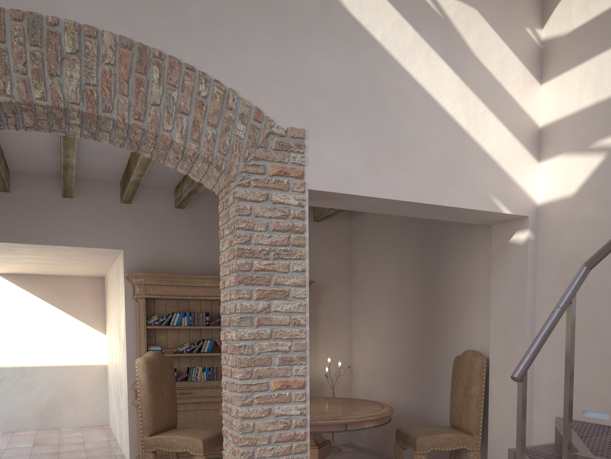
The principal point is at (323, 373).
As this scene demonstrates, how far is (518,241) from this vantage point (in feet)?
13.5

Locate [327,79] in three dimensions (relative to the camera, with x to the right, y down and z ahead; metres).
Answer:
(0.02, -1.77, 3.25)

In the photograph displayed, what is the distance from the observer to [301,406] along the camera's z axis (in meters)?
3.30

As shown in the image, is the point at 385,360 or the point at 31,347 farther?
the point at 31,347

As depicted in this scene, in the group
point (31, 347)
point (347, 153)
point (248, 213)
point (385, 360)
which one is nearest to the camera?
point (248, 213)

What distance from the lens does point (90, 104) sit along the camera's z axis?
8.85ft

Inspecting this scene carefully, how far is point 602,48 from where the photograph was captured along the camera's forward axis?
11.5ft

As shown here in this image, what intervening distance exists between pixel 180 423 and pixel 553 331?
12.1 feet

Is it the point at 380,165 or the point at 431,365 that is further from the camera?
the point at 431,365

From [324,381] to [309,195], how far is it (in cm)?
343

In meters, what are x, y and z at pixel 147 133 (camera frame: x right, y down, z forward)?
(-0.93, -1.27, 2.85)

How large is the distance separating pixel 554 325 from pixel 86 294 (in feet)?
23.8

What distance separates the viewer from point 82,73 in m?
2.68

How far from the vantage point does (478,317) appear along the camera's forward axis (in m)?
4.67

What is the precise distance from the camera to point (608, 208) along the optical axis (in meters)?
3.52

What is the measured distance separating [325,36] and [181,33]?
34.1 inches

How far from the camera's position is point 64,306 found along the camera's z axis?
795 centimetres

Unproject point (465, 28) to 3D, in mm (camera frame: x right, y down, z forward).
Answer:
(960, -2336, 3658)

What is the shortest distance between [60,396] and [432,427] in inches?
231

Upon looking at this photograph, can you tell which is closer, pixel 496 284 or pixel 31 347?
pixel 496 284

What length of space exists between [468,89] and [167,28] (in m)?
2.01

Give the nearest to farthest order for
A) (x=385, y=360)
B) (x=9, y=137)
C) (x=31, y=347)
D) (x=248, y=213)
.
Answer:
(x=248, y=213) → (x=9, y=137) → (x=385, y=360) → (x=31, y=347)

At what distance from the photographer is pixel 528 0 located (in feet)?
12.7
